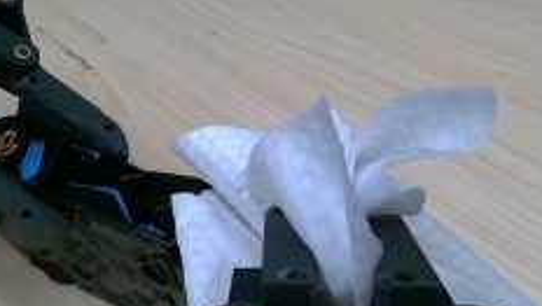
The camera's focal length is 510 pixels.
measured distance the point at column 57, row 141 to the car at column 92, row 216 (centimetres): 3.6
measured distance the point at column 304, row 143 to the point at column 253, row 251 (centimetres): 2.5
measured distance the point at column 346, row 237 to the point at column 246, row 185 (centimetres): 3.3
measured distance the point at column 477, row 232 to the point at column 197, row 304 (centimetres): 14.1
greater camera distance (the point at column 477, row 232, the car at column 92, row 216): point at column 477, row 232
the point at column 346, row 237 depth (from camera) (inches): 3.3
